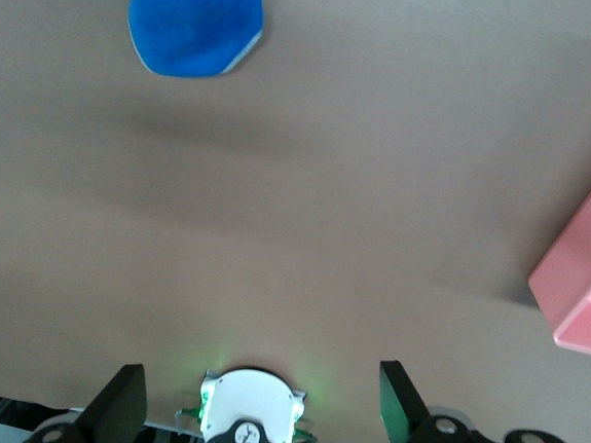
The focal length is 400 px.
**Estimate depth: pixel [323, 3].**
40.1 cm.

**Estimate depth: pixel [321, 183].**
50.1 cm.

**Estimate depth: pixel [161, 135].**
48.4 cm.

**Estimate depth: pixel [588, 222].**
47.0 cm.

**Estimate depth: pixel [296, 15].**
40.9 cm.

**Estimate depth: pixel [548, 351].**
61.7 cm.

